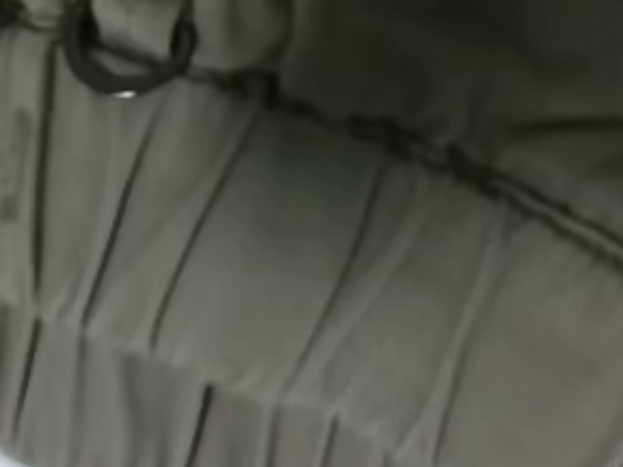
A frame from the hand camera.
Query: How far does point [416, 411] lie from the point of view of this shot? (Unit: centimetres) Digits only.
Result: 18.4
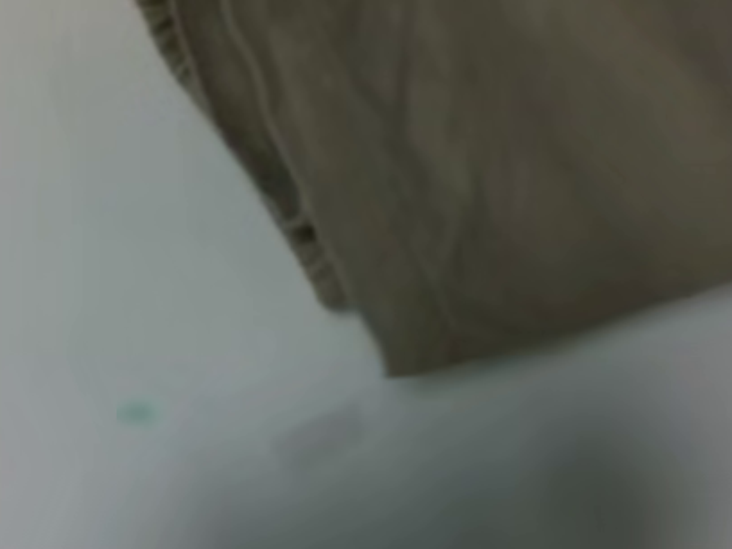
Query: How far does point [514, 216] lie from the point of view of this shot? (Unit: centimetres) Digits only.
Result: 29.8
